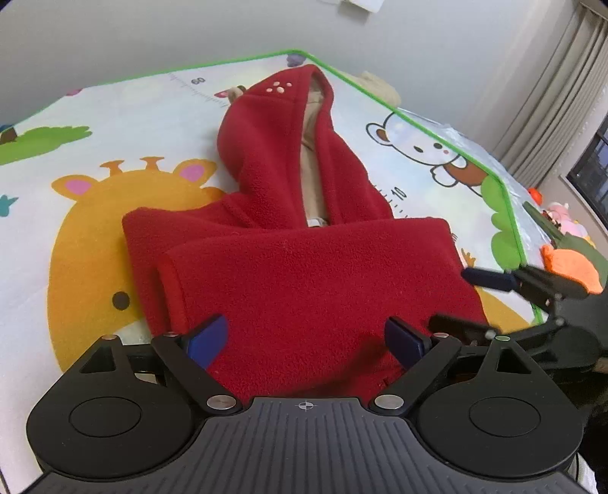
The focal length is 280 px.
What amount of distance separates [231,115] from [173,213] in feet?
0.53

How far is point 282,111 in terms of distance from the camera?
28.6 centimetres

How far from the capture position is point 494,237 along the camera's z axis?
1.328 feet

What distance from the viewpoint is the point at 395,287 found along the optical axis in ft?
0.68

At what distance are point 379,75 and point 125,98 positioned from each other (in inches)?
34.60

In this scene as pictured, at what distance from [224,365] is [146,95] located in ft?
1.85

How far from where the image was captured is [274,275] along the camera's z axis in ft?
0.58

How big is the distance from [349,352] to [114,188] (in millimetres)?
240

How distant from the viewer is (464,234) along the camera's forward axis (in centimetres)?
39.9

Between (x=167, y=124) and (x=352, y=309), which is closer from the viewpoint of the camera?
(x=352, y=309)

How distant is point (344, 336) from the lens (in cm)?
17.1

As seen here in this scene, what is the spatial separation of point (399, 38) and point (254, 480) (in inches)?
46.09

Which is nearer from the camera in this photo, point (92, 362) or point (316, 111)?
point (92, 362)

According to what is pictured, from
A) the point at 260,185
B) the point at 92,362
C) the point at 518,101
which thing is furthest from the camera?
the point at 518,101

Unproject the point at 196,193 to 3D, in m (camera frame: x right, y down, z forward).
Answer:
(-0.100, -0.053, 0.245)

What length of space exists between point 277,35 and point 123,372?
2.969 feet

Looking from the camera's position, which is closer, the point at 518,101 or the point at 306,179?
the point at 306,179

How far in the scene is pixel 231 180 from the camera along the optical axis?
274 millimetres

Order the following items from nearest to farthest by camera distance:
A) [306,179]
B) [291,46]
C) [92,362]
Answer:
[92,362] < [306,179] < [291,46]

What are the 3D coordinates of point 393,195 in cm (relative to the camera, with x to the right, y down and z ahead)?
(12.9, -8.0, 39.2)

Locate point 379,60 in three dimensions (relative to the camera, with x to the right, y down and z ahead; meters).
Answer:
(0.272, -0.702, 0.843)

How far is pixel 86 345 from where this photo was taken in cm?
13.2

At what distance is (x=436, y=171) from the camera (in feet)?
1.58
